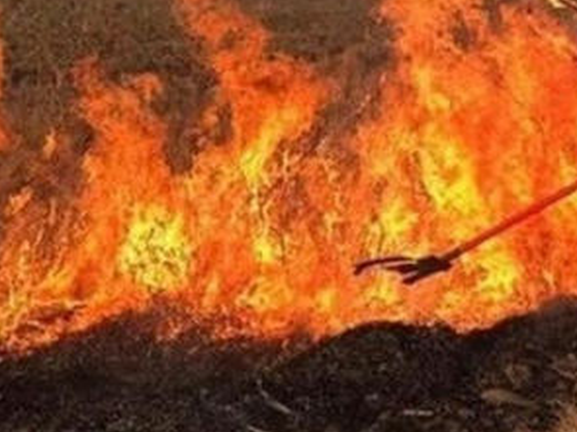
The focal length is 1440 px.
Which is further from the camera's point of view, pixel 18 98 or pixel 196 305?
pixel 18 98

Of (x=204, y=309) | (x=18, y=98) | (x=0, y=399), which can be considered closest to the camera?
(x=0, y=399)

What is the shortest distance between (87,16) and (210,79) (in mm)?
7798

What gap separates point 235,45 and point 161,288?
1769 mm

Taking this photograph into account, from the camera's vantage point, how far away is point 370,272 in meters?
7.66

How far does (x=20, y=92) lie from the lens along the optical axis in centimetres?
1337

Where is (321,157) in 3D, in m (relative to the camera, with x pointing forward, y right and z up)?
(7.98, 0.18, 0.33)

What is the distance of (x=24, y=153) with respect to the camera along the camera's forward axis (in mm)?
9367

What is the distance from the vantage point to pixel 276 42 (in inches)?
799

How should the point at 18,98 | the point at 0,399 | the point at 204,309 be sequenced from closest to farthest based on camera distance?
the point at 0,399, the point at 204,309, the point at 18,98

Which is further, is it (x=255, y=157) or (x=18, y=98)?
(x=18, y=98)

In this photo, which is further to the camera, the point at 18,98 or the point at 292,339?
the point at 18,98

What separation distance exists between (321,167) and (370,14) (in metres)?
15.7

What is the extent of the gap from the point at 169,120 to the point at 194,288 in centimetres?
285

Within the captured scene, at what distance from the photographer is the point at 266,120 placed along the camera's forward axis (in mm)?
8064

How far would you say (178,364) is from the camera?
22.2 ft

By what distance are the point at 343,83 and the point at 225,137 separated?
872 millimetres

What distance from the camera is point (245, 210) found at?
25.4 feet

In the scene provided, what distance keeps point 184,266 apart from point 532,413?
2.23m

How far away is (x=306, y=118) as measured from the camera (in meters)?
8.07

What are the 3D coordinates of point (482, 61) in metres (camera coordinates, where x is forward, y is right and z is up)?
(8.12, 1.09, 0.87)

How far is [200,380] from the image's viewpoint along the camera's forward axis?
257 inches

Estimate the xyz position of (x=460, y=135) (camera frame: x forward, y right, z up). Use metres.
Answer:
(8.05, 0.96, 0.45)
